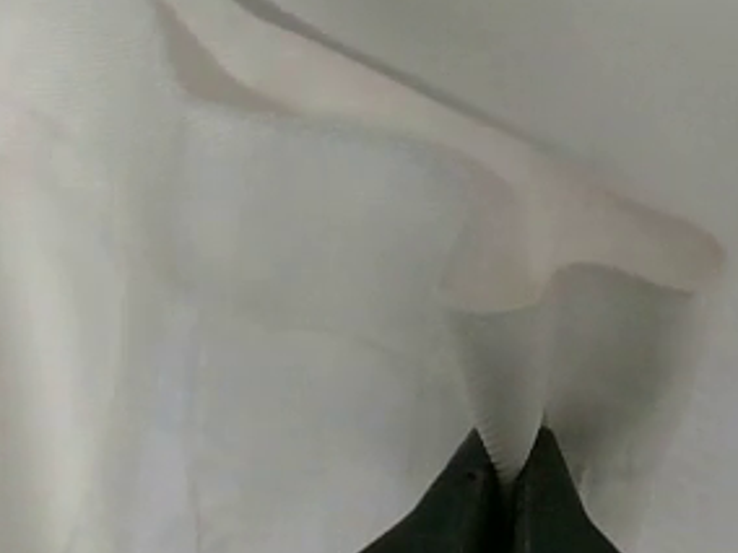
Depth to the point at (120, 110), please. Give it in meters. Return JSON.
Answer: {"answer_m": 0.207}
what is distance of the point at (222, 510) to the camera
Give it in meters. Return JSON.
Answer: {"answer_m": 0.241}
So how far away from us is the point at (378, 497) in this picture? Give it in meters. Return JSON.
Answer: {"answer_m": 0.239}
What's the z-distance of the point at (404, 380) from the camera? Give it in meters. Return JSON.
Answer: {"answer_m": 0.228}
Determine the distance from the point at (445, 388) to the point at (120, 110). Give it in meters. Return JSON.
Answer: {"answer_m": 0.088}
From the camera, how far is the point at (528, 307)? Give it in meters. Return JSON.
Answer: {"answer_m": 0.227}
Measure the straight-line distance from the point at (528, 307) to the point at (222, 510). Give it in meters. Return JSON.
Answer: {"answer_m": 0.084}
